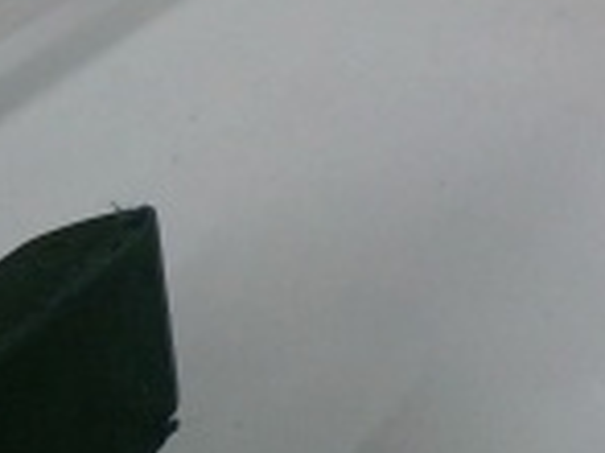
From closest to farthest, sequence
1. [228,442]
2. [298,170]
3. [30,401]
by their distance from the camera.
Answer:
[30,401] < [228,442] < [298,170]

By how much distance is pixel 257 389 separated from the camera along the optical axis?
137 mm

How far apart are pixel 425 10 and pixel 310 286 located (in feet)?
0.221

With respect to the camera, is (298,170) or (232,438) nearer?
(232,438)

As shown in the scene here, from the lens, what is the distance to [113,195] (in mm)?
159

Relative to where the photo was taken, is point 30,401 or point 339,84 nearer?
point 30,401

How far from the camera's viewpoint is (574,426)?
0.419 feet

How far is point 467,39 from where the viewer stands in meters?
0.174

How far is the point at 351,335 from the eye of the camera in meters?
0.140

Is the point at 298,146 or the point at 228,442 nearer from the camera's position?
the point at 228,442

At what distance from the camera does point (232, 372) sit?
0.139m

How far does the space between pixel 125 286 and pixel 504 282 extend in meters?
0.073

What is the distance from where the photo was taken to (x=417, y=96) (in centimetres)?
16.7

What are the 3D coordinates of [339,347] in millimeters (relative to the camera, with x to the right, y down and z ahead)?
(6, 18, 139)

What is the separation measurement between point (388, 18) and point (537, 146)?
0.141ft

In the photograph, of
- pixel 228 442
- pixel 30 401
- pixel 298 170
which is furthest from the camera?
pixel 298 170

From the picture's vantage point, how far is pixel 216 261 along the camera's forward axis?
0.492ft

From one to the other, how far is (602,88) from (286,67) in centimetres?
6.1

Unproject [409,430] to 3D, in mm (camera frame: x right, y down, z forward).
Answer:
(16, 29, 130)

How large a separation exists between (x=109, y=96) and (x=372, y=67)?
0.047m

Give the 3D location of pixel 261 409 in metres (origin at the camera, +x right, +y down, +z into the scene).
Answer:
(-0.005, 0.026, 0.135)

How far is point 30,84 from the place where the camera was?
17.6 cm
